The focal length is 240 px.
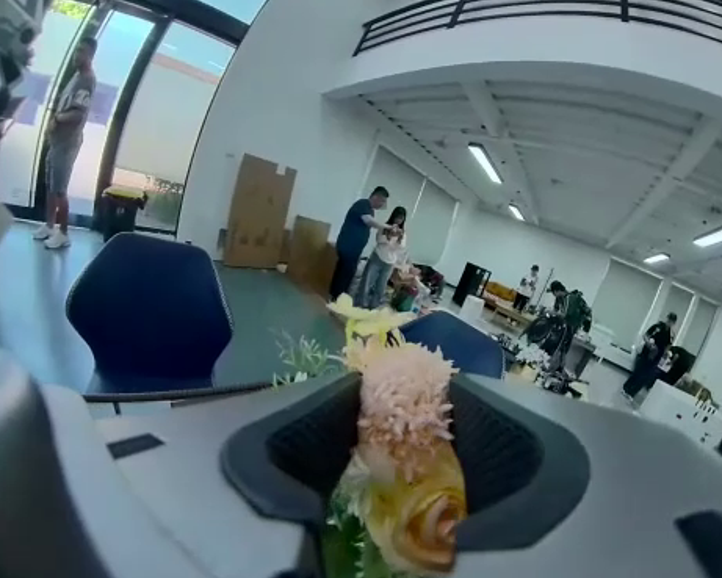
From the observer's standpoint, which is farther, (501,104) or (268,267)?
(268,267)

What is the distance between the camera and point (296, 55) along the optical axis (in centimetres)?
212.5

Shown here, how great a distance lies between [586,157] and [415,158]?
9.726 feet

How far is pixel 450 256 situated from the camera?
18.746 ft

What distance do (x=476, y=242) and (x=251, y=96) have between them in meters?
5.322

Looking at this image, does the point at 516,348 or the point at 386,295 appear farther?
the point at 386,295

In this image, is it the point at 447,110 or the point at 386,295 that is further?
the point at 386,295

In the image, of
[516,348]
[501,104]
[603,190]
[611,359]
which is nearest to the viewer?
[516,348]

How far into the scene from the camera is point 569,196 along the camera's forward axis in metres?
2.860

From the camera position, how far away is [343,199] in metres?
3.614

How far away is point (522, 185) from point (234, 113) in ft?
15.048

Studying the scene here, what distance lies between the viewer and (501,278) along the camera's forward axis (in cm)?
498.3

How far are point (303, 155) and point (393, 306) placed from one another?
2745 mm

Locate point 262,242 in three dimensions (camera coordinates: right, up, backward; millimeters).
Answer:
(-1242, 561, -2891)

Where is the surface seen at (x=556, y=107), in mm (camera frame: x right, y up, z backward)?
(1727, 1652, -1307)

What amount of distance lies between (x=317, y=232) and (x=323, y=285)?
0.834 meters

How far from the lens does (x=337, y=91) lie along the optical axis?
94.63 inches

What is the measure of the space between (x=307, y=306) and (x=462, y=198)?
4.806m

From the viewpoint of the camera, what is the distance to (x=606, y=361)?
11.858ft

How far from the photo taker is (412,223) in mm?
4899

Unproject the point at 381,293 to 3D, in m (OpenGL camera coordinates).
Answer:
(0.297, -0.072, -3.502)

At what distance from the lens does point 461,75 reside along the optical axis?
1.315m

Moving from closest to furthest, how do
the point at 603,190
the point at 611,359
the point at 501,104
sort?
the point at 501,104 < the point at 603,190 < the point at 611,359
